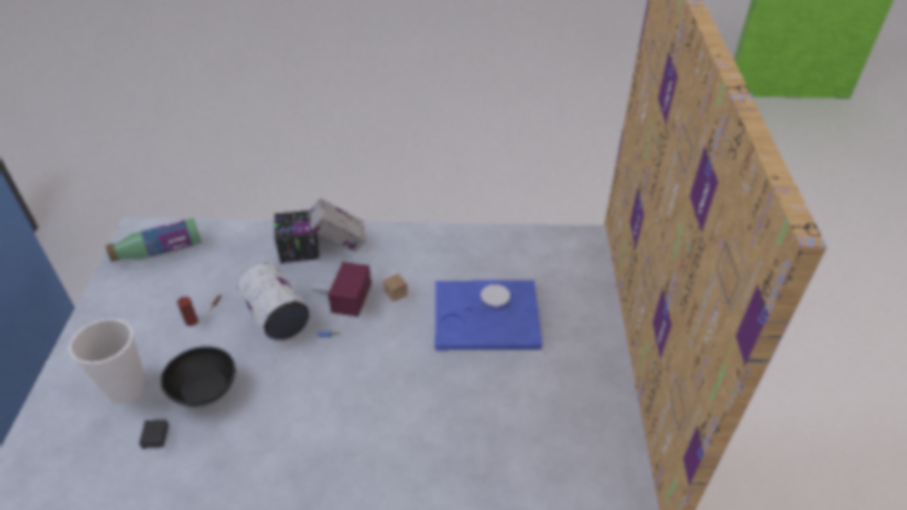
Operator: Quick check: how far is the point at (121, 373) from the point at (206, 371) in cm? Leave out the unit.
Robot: 11.6
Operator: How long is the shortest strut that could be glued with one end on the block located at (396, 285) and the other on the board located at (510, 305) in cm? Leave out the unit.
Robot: 4.4
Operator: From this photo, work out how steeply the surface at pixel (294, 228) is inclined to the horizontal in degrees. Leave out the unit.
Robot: 1
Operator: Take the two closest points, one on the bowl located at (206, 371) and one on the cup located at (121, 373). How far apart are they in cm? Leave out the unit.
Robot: 2.9
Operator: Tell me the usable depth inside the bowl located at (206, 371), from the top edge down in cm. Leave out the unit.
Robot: 3.0
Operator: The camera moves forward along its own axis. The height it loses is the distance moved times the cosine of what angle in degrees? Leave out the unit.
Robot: 48
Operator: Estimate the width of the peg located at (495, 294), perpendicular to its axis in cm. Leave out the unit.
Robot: 4.5
